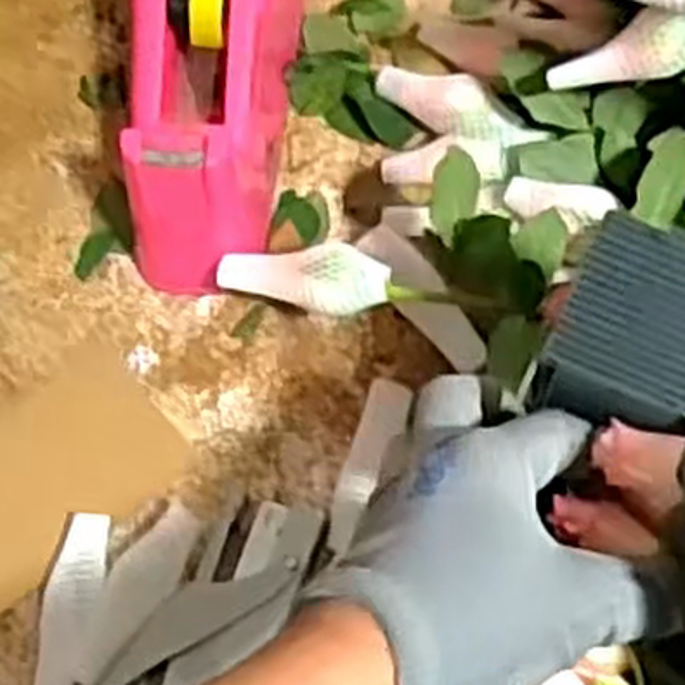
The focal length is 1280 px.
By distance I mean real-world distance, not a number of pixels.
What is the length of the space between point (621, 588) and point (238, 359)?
279mm

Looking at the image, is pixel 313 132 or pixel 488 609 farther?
pixel 313 132

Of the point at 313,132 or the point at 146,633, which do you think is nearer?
the point at 146,633

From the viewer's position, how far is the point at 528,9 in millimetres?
694

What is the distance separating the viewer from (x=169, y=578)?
57.7cm

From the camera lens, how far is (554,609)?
375 millimetres

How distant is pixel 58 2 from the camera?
0.703 meters

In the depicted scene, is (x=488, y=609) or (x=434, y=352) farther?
(x=434, y=352)

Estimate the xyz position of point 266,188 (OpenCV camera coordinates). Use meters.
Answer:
(-0.038, -0.078, 0.645)

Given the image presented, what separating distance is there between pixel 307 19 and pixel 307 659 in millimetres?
425

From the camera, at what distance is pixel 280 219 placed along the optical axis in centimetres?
65.5

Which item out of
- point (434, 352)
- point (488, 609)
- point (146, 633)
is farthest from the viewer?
point (434, 352)

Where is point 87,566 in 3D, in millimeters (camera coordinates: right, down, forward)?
(-115, 101, 581)

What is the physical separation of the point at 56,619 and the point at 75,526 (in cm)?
4.2

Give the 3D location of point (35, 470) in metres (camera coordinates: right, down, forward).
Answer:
(-0.145, 0.060, 0.606)

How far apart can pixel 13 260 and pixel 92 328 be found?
0.186ft

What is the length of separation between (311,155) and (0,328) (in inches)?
7.15

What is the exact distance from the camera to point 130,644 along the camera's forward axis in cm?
56.8

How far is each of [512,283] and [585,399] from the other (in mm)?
98

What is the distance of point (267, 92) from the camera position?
648mm

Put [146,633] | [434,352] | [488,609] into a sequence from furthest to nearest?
[434,352]
[146,633]
[488,609]

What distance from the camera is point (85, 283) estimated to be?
646 mm

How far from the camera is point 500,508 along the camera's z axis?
1.277ft
